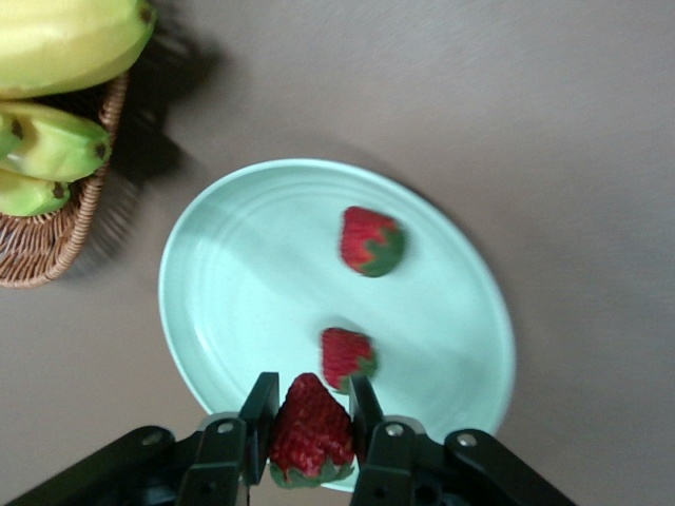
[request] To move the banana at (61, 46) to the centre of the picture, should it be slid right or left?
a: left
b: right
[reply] b
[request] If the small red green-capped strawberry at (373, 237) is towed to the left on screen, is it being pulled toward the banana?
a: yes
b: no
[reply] a
